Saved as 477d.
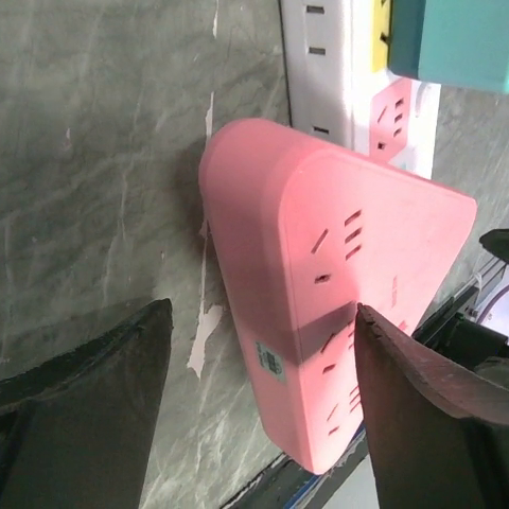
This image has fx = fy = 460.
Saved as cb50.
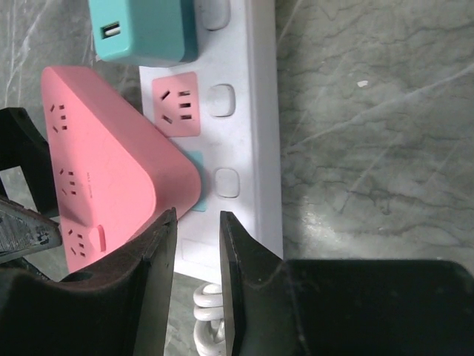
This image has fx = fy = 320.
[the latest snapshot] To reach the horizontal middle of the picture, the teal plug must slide right.
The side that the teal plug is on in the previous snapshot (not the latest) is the right.
